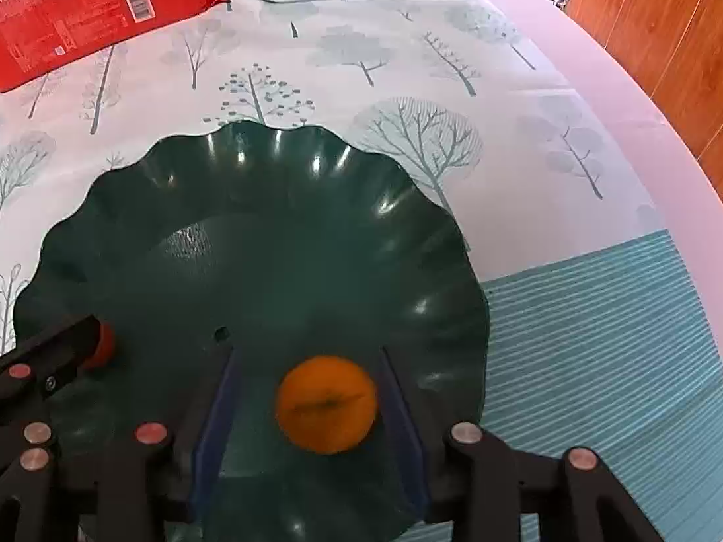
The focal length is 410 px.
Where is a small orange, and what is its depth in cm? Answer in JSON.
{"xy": [325, 400], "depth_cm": 14.3}
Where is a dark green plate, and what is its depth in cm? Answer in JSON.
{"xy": [303, 244], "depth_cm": 20.9}
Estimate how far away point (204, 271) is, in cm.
20.6
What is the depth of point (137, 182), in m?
0.224
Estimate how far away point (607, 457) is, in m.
0.146
